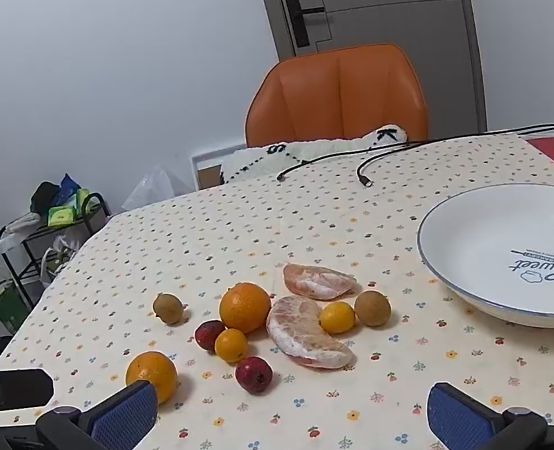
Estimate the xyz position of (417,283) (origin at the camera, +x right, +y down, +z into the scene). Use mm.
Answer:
(118, 47, 338)

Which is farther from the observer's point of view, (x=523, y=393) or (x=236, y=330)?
(x=236, y=330)

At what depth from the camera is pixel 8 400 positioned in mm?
157

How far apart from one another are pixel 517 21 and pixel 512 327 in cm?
143.6

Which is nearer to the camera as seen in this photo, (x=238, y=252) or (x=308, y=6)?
(x=238, y=252)

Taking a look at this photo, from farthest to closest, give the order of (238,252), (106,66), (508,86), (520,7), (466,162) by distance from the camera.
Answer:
(106,66), (508,86), (520,7), (466,162), (238,252)

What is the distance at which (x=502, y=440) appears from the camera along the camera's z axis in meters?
0.068

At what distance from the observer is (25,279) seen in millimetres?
2100

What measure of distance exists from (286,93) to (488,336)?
0.932 metres

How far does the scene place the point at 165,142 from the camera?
6.249 ft

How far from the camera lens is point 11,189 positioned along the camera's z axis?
1996 millimetres

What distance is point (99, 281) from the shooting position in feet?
1.641

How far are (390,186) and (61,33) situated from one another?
6.035 feet

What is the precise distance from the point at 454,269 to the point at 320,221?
0.193 metres

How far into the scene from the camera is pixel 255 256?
0.450 metres

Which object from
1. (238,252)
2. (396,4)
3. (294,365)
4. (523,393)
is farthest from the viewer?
(396,4)

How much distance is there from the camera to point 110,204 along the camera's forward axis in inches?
79.95

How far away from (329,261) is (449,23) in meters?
1.682

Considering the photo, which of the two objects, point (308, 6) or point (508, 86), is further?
point (308, 6)

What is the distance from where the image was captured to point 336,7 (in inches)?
63.82

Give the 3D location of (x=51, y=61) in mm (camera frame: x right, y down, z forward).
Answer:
(-1072, -816, 1723)

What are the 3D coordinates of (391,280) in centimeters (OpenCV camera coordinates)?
(9.8, 4.6, 35.2)

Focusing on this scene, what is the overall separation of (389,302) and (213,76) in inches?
66.12
